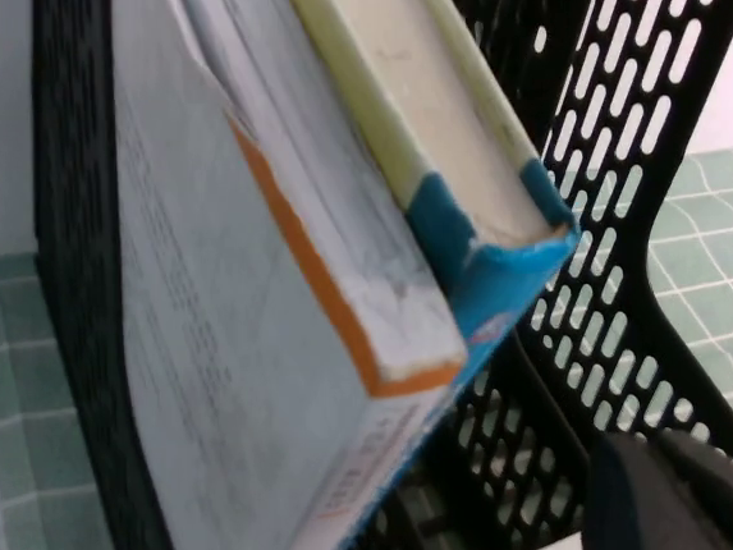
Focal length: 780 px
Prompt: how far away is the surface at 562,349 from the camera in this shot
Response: 42.0cm

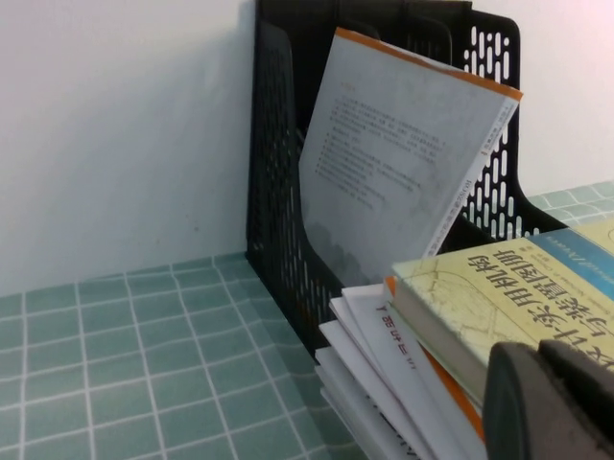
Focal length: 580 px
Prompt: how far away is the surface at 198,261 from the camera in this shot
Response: 67.1cm

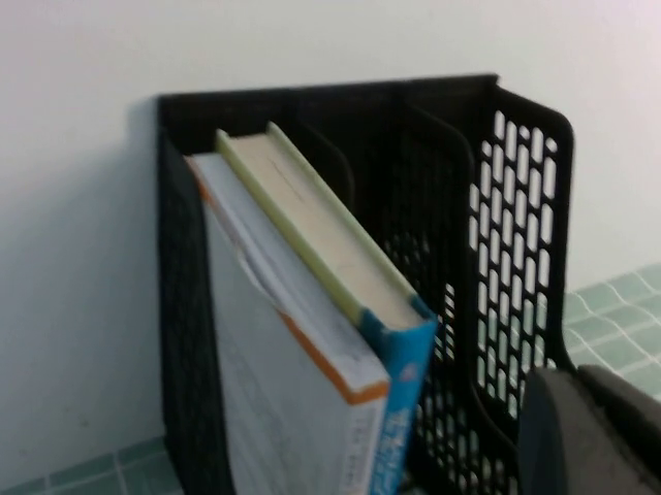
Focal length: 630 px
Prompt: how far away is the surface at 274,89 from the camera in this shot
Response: 41.0cm

